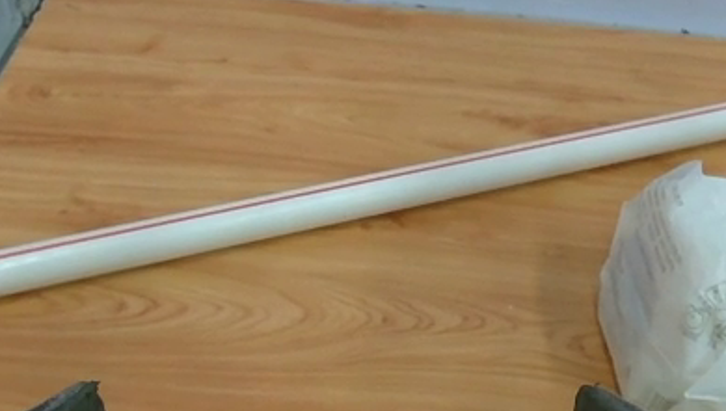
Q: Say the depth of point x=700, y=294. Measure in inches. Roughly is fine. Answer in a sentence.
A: In this image, the depth of point x=700, y=294 is roughly 14 inches.
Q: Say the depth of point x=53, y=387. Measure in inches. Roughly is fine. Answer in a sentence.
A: In this image, the depth of point x=53, y=387 is roughly 16 inches.
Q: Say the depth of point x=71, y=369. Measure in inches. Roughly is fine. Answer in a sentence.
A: In this image, the depth of point x=71, y=369 is roughly 16 inches.
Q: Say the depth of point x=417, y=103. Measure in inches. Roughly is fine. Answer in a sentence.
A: In this image, the depth of point x=417, y=103 is roughly 23 inches.
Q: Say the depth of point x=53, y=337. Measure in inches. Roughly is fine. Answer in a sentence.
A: In this image, the depth of point x=53, y=337 is roughly 17 inches.
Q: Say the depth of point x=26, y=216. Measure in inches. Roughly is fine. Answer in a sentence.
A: In this image, the depth of point x=26, y=216 is roughly 19 inches.
